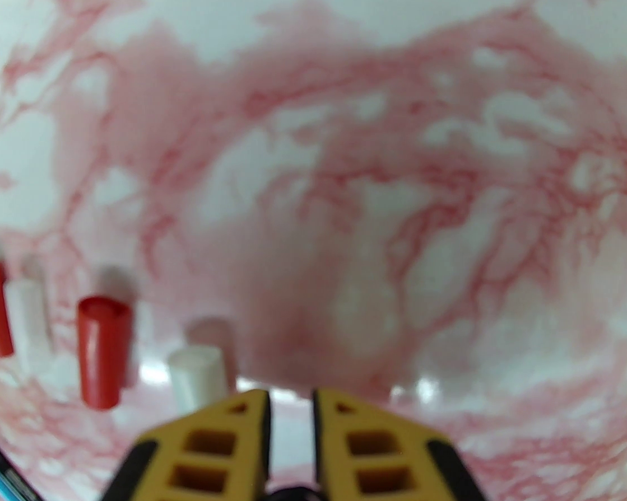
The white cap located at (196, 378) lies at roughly 9.5 centimeters from the camera.
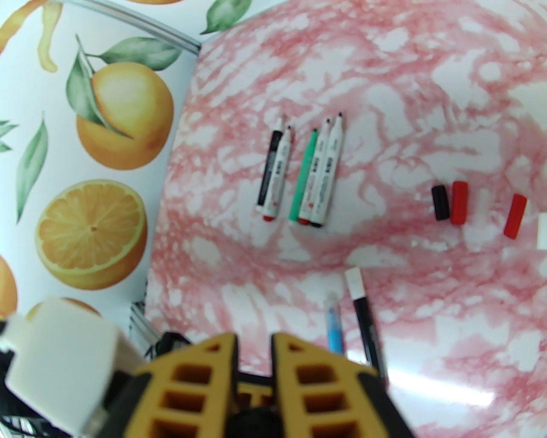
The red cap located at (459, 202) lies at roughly 20.2 centimeters from the camera.
